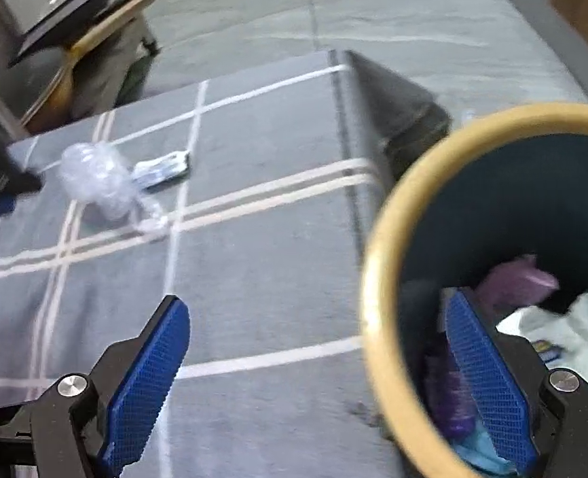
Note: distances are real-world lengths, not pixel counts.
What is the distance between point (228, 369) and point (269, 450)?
55 millimetres

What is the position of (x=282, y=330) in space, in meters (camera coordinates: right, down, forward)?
(-0.007, 0.054, 0.242)

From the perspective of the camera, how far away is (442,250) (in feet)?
0.884

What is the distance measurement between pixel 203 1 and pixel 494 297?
114.5 centimetres

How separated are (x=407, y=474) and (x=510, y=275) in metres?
0.216

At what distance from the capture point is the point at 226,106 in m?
0.371

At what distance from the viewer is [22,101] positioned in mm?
555

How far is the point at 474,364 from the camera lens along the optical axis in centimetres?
9.4

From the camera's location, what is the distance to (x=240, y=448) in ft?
0.688

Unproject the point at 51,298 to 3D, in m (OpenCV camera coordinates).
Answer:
(-0.206, 0.056, 0.310)

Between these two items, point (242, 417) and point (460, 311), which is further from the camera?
point (242, 417)

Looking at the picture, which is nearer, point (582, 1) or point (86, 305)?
point (86, 305)

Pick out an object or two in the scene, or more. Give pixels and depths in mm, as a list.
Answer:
- bin (570,123): 222 mm

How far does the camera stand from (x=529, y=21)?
65.1 cm

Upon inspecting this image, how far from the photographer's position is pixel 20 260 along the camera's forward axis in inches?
13.65

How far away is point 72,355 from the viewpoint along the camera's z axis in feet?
0.896

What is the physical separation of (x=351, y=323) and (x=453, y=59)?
619mm

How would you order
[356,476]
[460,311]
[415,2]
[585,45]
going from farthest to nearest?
[415,2], [585,45], [356,476], [460,311]
